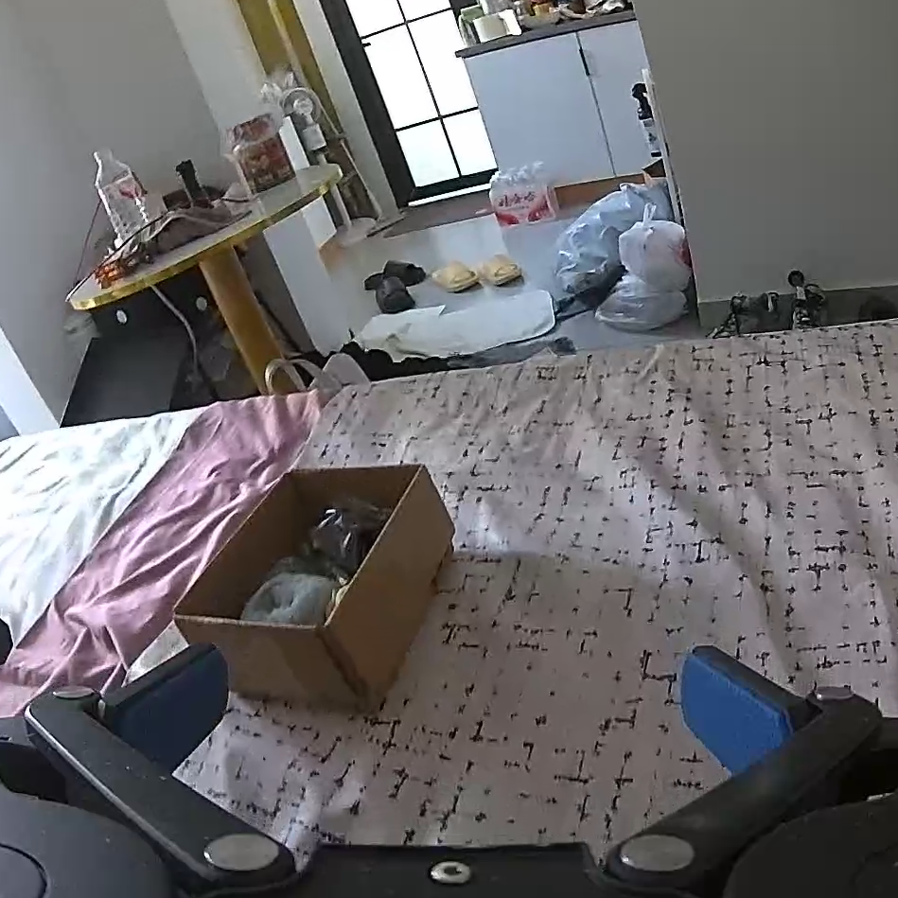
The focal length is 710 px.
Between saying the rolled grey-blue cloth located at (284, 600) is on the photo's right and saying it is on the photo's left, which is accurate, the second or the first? the second
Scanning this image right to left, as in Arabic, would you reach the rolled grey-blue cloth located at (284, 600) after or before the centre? after
